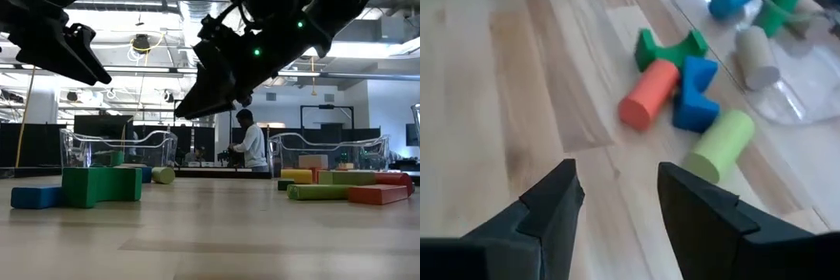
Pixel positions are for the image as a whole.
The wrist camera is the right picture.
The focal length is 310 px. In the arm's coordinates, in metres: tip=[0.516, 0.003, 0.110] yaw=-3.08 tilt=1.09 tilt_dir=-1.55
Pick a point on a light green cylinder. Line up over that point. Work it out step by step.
Light green cylinder: pixel (721, 142)
Where the gripper would land: (596, 266)
Offset right in the image ≈ 0.089 m
Offset up in the image ≈ 0.078 m
Image right, in the arm's axes = (cos(yaw), sin(yaw)) = (cos(-3.08), sin(-3.08)) = (-0.998, -0.062)
Image up, in the arm's axes = (-sin(yaw), cos(yaw)) = (0.062, -0.998)
Move = offset right · image right + offset up · image up = 0.089 · (-0.998, -0.062) + 0.078 · (0.062, -0.998) = (-0.084, -0.083) m
New position = tip + move = (0.516, 0.003) + (-0.084, -0.083) = (0.432, -0.080) m
Length of the move = √((-0.084)² + (-0.083)²) = 0.118 m
Lined up to begin with (within 0.02 m)? 0.118 ≥ 0.02, so no
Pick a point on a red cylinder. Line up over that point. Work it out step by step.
Red cylinder: pixel (649, 94)
Where the gripper would land: (596, 266)
Offset right in the image ≈ 0.040 m
Offset up in the image ≈ 0.120 m
Image right, in the arm's axes = (cos(yaw), sin(yaw)) = (cos(-3.08), sin(-3.08)) = (-0.998, -0.062)
Image up, in the arm's axes = (-sin(yaw), cos(yaw)) = (0.062, -0.998)
Move = offset right · image right + offset up · image up = 0.040 · (-0.998, -0.062) + 0.120 · (0.062, -0.998) = (-0.032, -0.122) m
New position = tip + move = (0.516, 0.003) + (-0.032, -0.122) = (0.484, -0.119) m
Length of the move = √((-0.032)² + (-0.122)²) = 0.126 m
Lined up to begin with (within 0.02 m)? 0.126 ≥ 0.02, so no
